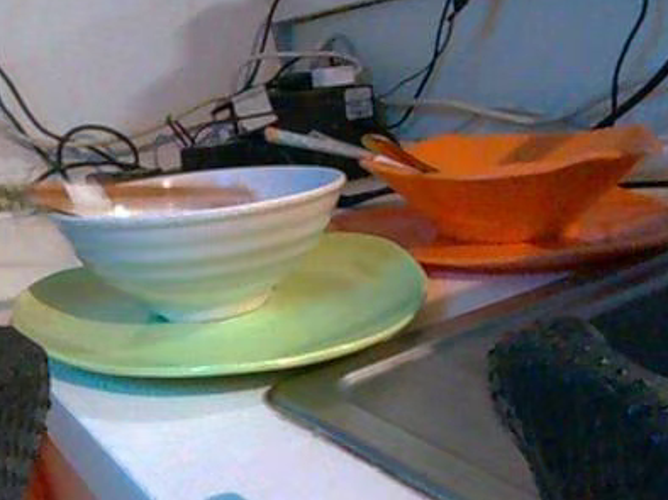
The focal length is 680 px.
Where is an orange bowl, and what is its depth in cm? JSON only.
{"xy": [533, 207], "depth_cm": 40.9}
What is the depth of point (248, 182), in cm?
42.3
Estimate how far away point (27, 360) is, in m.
0.091
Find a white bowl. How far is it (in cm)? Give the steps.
Position in the image: (194, 263)
Edges: (85, 265), (324, 226)
Apparent span = sqrt((324 - 85)^2 + (265 - 226)^2) = 242 px
Real span: about 11.8 cm
Distance = focal length * real span / apparent span = 680 * 11.8 / 242 = 33.2 cm
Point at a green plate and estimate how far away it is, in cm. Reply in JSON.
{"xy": [356, 288], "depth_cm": 35.8}
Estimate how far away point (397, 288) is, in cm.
34.5
